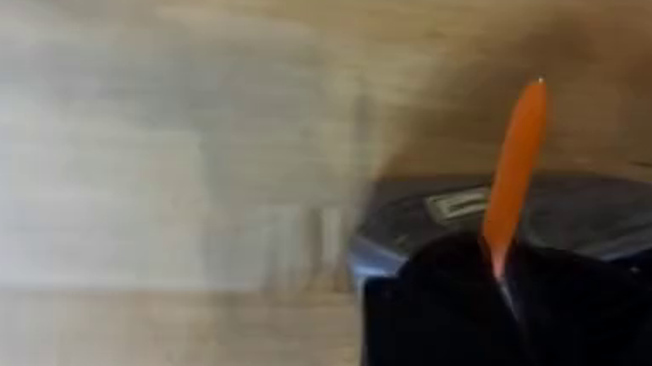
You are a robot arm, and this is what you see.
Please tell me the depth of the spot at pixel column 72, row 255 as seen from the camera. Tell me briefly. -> That's 12 in.
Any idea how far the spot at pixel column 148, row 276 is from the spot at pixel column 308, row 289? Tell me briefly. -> Estimated: 3 in.
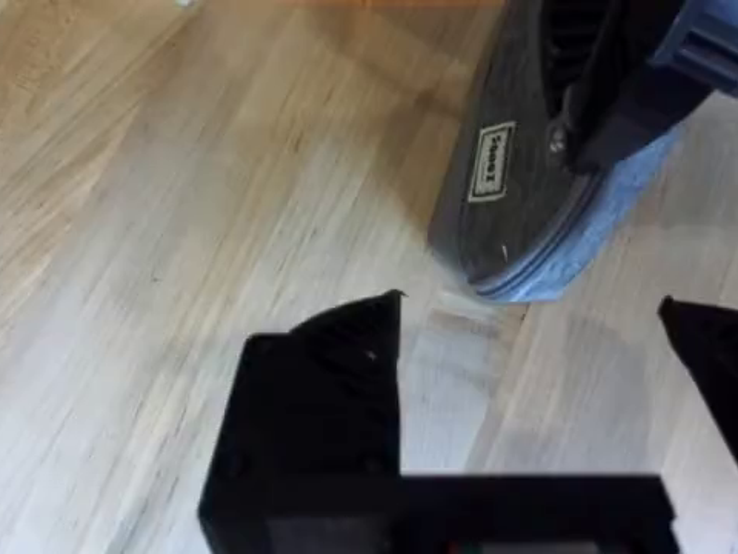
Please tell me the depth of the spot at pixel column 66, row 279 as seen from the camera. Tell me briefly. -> That's 11 in.
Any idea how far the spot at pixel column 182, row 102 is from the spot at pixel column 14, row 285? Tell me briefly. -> Estimated: 5 in.
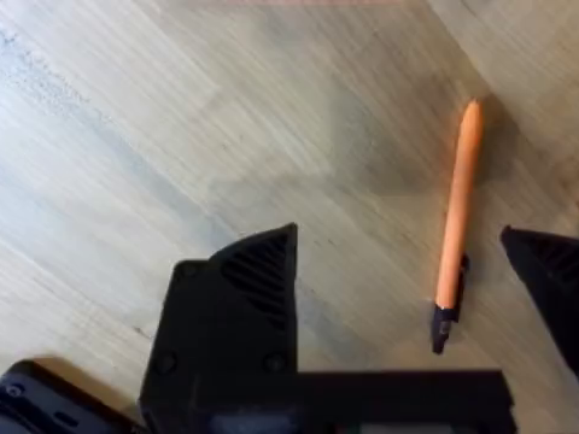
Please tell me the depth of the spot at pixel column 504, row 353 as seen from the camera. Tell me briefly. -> That's 11 in.
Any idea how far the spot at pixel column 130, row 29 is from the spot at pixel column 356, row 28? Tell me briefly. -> Estimated: 4 in.
